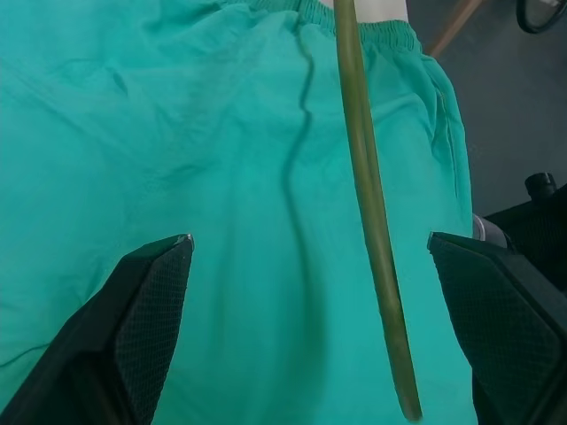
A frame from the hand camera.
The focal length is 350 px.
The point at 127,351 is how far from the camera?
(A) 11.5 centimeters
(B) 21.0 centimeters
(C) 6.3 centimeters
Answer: C
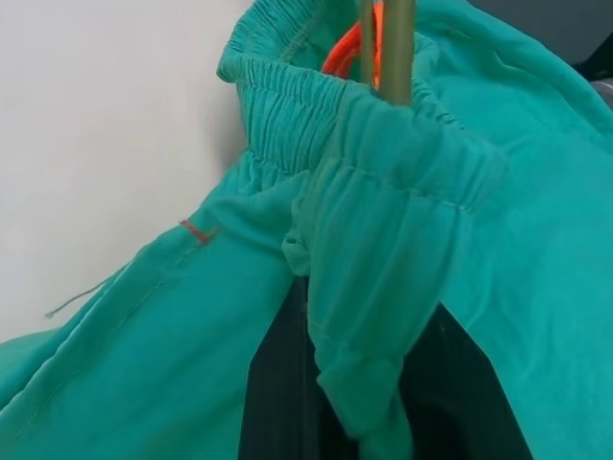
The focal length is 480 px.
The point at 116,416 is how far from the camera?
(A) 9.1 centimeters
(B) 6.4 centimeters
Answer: A
